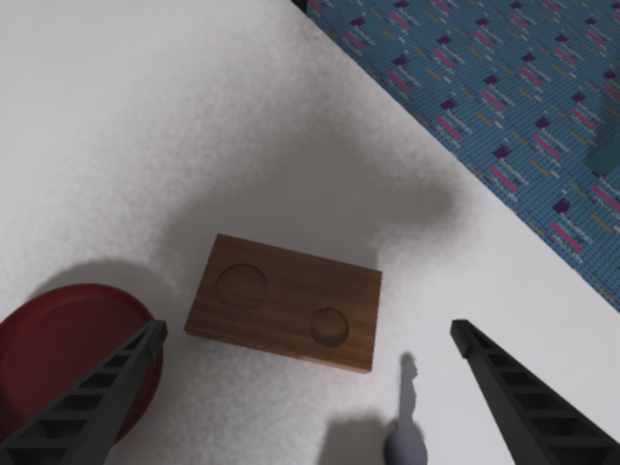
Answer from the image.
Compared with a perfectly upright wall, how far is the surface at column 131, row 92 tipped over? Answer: ~90°.
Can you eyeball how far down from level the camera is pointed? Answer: ~62°.
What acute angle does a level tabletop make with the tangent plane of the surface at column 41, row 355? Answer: ~0°.
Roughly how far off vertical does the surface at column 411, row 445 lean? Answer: ~90°.
